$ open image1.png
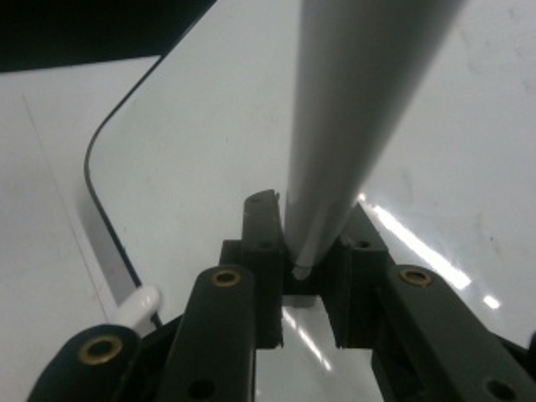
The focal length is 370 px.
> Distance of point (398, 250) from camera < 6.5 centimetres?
No.
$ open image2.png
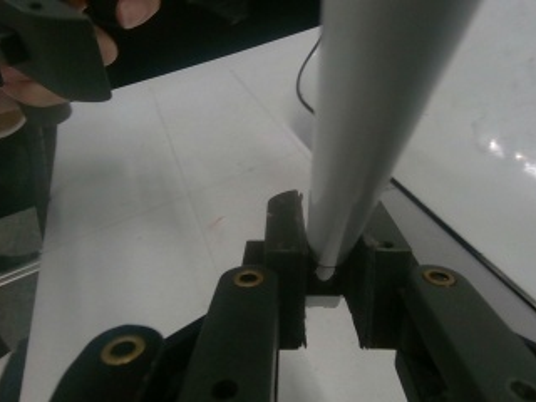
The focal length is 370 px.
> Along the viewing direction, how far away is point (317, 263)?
8.5 centimetres.
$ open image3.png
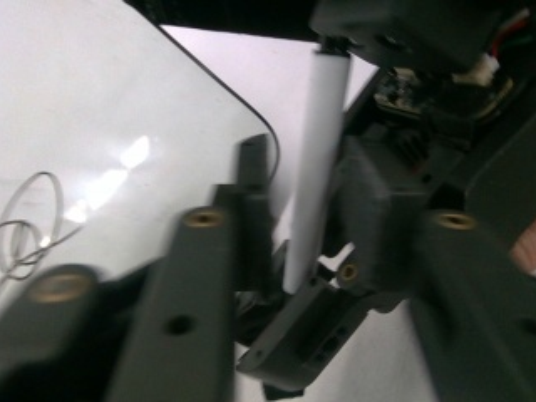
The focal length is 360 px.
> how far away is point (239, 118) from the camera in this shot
24.4 centimetres.
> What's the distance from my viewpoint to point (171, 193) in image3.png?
20.4 centimetres.
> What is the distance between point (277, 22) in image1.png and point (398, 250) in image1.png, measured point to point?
12.2 centimetres.
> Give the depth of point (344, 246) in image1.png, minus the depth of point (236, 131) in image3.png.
-16.3 centimetres.
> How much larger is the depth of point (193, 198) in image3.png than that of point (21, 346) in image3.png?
16.1 centimetres.
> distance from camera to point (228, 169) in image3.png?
22.6 centimetres.
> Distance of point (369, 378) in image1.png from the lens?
8.9 centimetres.
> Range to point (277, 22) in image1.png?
17.1 centimetres.
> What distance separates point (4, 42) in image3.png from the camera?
18.9 centimetres.
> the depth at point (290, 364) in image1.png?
11.1 centimetres.
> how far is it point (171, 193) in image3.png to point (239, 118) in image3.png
7.3 centimetres.
